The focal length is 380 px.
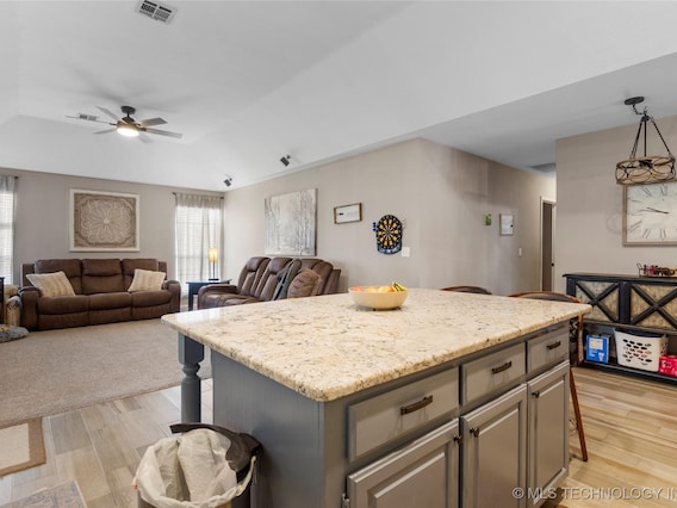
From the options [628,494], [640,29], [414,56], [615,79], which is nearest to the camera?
[628,494]

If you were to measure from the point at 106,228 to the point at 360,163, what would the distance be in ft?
16.7

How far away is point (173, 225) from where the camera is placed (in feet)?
25.8

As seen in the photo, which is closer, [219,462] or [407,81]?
[219,462]

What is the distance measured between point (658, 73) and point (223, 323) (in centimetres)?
340

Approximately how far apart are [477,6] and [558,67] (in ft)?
2.50

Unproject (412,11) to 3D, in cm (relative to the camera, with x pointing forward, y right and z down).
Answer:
(290, 58, -188)

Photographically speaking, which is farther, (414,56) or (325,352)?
(414,56)

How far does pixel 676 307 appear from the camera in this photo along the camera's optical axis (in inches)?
127

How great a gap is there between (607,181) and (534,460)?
11.9ft

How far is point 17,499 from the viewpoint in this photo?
6.17 ft

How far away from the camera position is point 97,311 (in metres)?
5.94

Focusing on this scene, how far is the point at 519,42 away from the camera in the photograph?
2724 millimetres

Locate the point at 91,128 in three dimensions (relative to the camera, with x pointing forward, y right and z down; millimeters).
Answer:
(5963, -3845, -1959)

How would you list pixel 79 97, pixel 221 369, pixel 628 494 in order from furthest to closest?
pixel 79 97, pixel 628 494, pixel 221 369

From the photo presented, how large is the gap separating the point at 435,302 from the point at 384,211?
274cm

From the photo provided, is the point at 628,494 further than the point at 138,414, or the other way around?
the point at 138,414

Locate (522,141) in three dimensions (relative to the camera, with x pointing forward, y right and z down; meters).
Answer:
(4.45, 2.22, -1.35)

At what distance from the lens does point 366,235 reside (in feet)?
16.5

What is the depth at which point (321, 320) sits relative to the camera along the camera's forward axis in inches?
63.1

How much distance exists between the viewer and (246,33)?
10.7ft

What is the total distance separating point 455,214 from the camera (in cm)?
478

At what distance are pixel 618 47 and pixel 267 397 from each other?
3.08m
